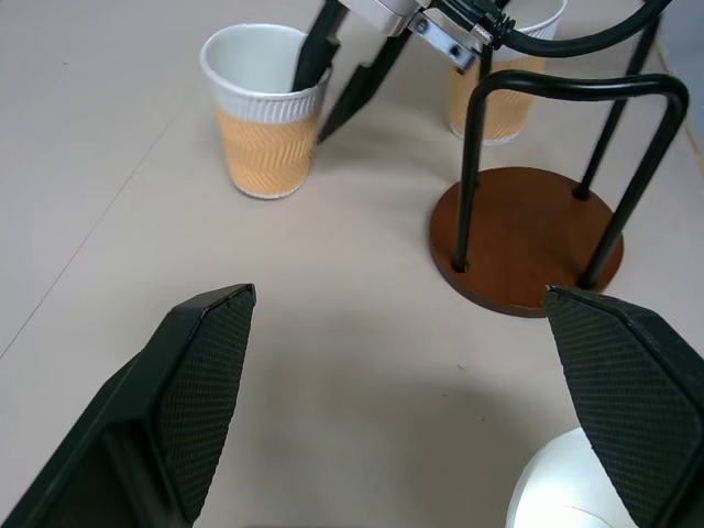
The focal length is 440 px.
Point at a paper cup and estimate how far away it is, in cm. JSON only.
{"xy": [267, 121], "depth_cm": 24.1}
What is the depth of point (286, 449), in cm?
20.8
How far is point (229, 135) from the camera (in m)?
0.26
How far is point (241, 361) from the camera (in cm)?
9.5
